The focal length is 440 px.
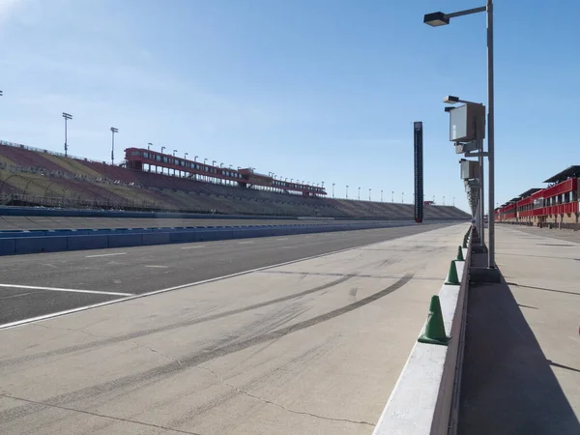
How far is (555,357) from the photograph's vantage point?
584 centimetres

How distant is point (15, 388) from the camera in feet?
14.0

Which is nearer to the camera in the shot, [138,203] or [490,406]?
[490,406]

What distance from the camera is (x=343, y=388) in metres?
4.34

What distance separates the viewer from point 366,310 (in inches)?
309

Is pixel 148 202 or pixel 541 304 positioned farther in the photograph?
pixel 148 202

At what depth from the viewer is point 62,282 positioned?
1061 centimetres

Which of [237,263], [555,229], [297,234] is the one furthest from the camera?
[555,229]

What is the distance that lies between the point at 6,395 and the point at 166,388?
1.44 meters

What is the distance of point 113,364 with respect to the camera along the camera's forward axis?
194 inches

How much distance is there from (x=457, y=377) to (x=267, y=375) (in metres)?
2.09

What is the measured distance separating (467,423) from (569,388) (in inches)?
64.4

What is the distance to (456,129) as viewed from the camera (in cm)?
1005

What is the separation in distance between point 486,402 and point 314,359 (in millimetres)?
1863

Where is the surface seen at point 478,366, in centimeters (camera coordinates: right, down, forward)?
(233, 185, 550)

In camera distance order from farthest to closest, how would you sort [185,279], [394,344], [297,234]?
[297,234] > [185,279] > [394,344]

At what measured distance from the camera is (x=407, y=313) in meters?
7.64

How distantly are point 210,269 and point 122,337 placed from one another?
308 inches

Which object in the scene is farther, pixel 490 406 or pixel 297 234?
pixel 297 234

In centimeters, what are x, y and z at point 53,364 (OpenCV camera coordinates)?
(-262, 163, 491)

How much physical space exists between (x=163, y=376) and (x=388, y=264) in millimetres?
11970

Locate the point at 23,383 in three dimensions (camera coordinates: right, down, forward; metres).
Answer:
(-2.65, 1.65, 4.41)

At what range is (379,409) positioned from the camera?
3838mm
